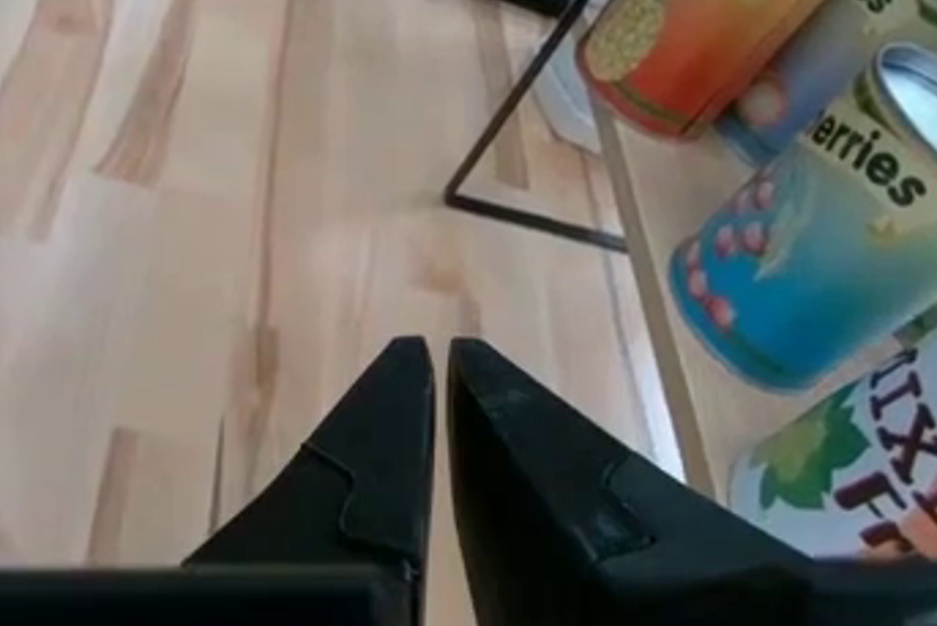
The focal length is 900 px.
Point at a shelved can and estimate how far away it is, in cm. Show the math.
Pixel: (919, 181)
Edge pixels: (789, 152), (931, 300)
Size in the image = √((931 − 789)² + (300 − 152)²) = 205 px
Real size ≈ 5.7 cm
Distance = focal length × real size / size in the image = 900 × 5.7 / 205 = 25.0 cm
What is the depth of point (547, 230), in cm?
53.8
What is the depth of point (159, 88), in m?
0.485
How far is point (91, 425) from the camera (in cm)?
35.3
